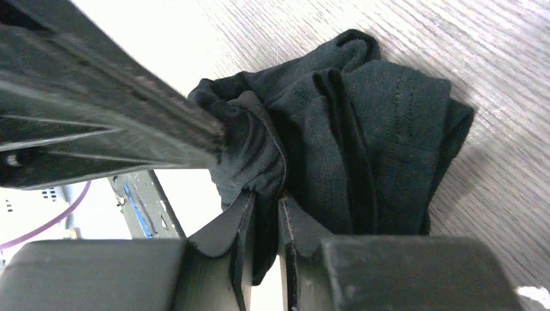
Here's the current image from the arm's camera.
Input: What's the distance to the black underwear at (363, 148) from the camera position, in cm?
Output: 10.2 cm
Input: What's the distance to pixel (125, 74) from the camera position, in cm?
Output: 8.5 cm
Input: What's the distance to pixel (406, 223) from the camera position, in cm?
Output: 10.2 cm
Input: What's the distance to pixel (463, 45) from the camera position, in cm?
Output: 9.5 cm
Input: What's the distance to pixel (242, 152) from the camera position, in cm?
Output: 12.0 cm
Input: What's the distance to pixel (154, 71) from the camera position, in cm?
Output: 25.6 cm
